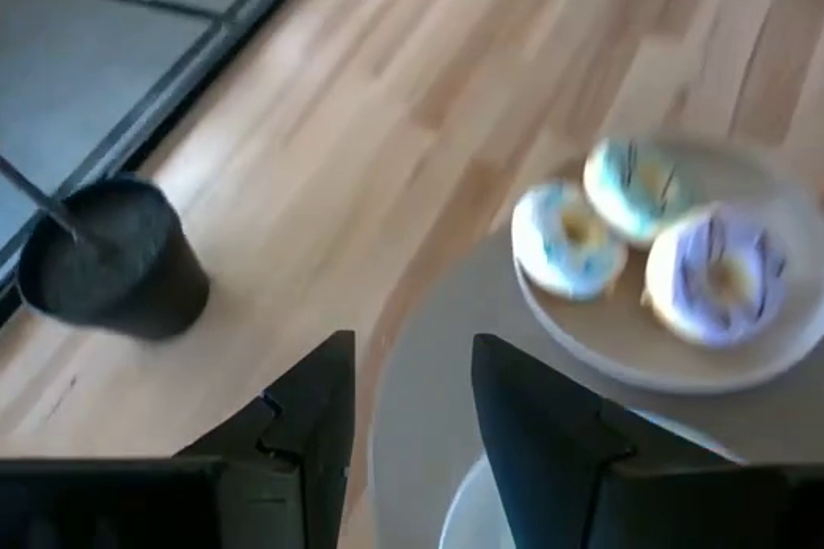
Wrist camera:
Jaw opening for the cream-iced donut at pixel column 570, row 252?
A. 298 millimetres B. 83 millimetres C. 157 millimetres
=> B
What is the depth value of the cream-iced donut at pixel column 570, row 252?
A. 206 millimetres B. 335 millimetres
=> B
